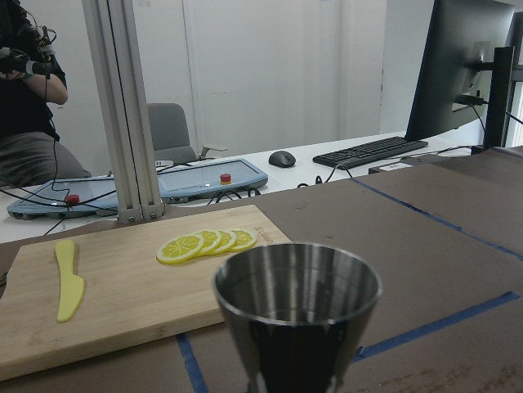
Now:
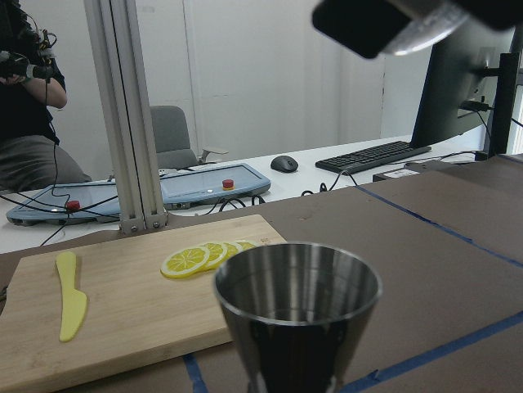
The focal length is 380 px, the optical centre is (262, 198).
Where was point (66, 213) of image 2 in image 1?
[66, 206]
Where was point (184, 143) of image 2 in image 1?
[183, 140]
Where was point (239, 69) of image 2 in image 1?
[238, 66]
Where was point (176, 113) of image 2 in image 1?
[175, 110]
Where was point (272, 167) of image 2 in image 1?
[270, 162]
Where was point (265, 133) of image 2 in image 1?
[264, 131]
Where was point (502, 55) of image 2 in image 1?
[496, 49]
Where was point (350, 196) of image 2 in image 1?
[345, 187]
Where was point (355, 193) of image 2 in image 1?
[350, 185]
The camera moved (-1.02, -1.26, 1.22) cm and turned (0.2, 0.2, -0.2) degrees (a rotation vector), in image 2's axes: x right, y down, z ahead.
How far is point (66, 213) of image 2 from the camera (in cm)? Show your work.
In image 1: (66, 206)
Lens distortion: small
With the camera's turn undone = (66, 206) rotated by (-0.2, -0.2, 0.2) degrees = (64, 207)
Shift in y = 207 − 213 = -6 px, too small to triangulate
Estimated depth ≈ 87.3 cm
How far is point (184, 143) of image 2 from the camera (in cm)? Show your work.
In image 1: (183, 140)
Lens distortion: small
With the camera's turn undone = (183, 140) rotated by (-0.2, -0.2, 0.2) degrees = (182, 141)
Shift in x = 182 − 184 = -2 px, too small to triangulate
Estimated depth ≈ 214.9 cm
